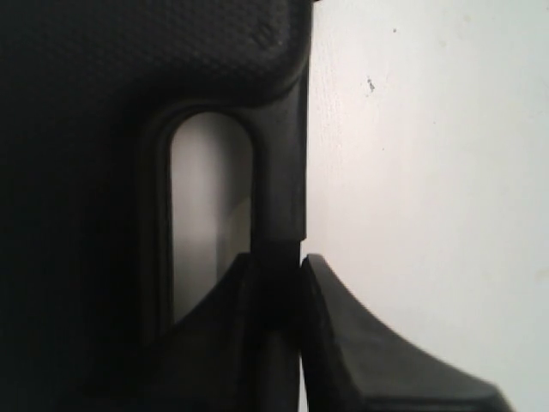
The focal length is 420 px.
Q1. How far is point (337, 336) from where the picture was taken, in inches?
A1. roughly 2.9 in

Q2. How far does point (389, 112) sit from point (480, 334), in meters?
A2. roughly 0.095 m

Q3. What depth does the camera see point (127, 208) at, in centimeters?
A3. roughly 10.7 cm

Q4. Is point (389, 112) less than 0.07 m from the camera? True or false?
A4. false

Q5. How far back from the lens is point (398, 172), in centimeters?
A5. roughly 15.0 cm

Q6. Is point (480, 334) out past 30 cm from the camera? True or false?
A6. false

